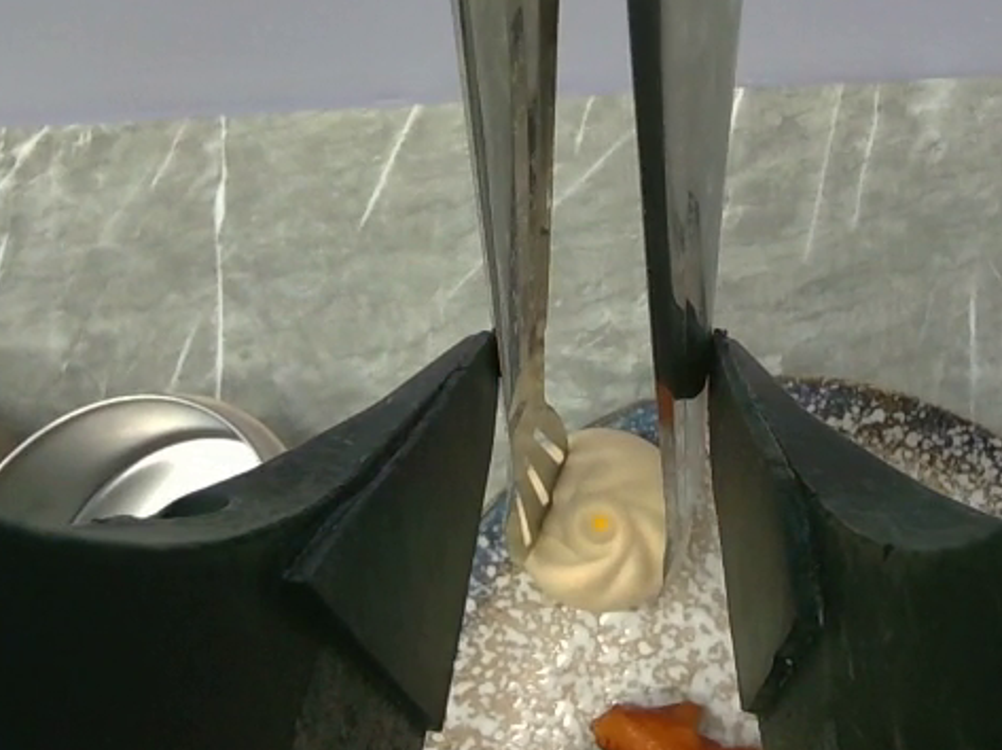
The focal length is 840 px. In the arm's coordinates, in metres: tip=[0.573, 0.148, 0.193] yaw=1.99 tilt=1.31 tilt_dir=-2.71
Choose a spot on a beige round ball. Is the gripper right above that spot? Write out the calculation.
Beige round ball: at (596, 539)
Where the gripper would land: (635, 486)
Offset right in the picture ≈ -0.013 m
Offset up in the picture ≈ -0.016 m
Picture right, in the arm's axes = (cos(yaw), sin(yaw)) = (cos(1.99), sin(1.99)) = (-0.407, 0.913)
Picture up, in the arm's axes = (-sin(yaw), cos(yaw)) = (-0.913, -0.407)
Move = offset right × picture right + offset up × picture up = -0.013 × (-0.407, 0.913) + (-0.016) × (-0.913, -0.407) = (0.020, -0.005) m
New position = tip + move = (0.573, 0.148) + (0.020, -0.005) = (0.593, 0.143) m
Distance to move = √(0.020² + (-0.005)²) = 0.021 m
Lined up (within 0.02 m)? 0.021 ≥ 0.02, so no
